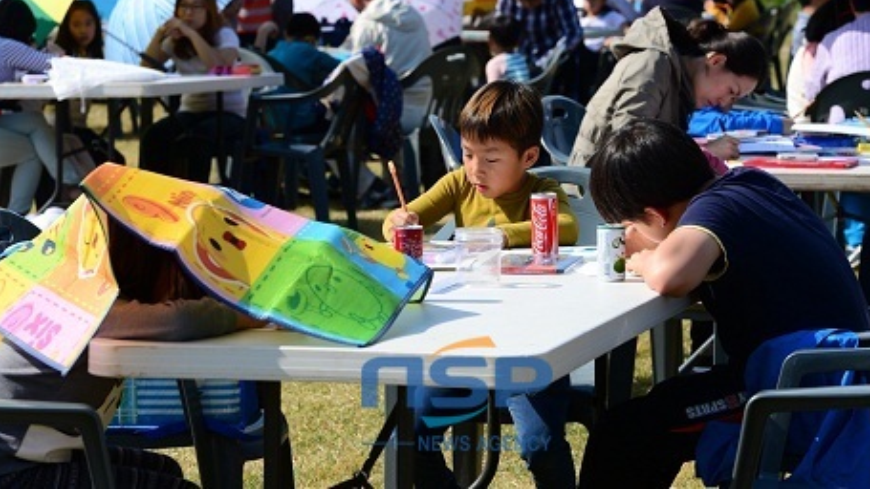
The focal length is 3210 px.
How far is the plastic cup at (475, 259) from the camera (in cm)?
663.7
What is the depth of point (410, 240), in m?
6.786
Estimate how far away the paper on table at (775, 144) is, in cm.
1042.2
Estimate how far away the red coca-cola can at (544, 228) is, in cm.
695.5
